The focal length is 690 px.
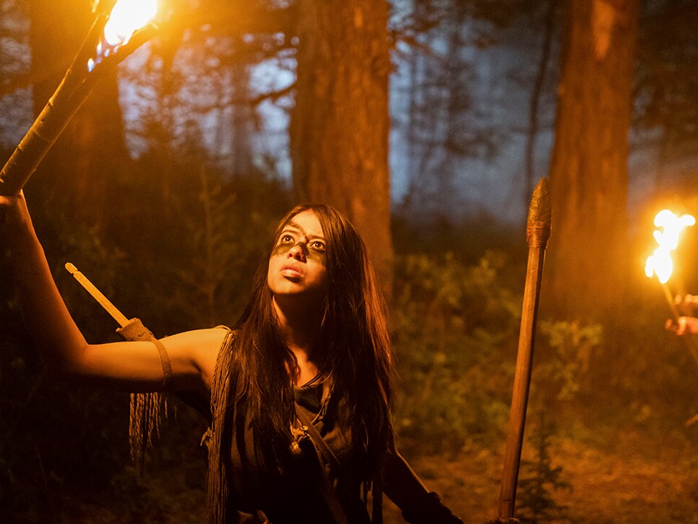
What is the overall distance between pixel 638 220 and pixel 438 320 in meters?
19.4

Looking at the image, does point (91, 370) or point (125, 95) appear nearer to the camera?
point (91, 370)

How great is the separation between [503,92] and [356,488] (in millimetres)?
28821

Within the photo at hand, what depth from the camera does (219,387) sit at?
241cm

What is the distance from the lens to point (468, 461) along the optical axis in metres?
6.49

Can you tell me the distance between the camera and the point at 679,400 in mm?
7804

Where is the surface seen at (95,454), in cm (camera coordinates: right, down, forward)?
(-185, 141, 515)

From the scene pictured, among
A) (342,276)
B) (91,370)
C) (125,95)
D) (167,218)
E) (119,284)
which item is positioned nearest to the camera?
(91,370)

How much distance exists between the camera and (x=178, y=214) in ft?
26.0

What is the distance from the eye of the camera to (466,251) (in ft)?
49.7

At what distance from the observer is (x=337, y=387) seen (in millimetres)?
2510

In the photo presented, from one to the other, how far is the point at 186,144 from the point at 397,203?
13.2 metres

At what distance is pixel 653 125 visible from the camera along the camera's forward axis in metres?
11.3

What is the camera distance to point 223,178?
1212cm

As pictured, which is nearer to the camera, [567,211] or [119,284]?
[119,284]

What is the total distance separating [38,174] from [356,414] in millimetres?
5251

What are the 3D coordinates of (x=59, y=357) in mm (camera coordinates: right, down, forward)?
(-868, 285, 2115)

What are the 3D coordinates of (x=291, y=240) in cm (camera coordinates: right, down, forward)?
(-21, -8, 258)

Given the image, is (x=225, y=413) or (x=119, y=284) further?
(x=119, y=284)

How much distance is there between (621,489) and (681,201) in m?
2.82

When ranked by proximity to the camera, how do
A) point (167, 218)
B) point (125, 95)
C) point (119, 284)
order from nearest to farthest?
point (119, 284) → point (167, 218) → point (125, 95)

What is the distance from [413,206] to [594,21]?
14.8 meters

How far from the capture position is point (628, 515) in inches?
210
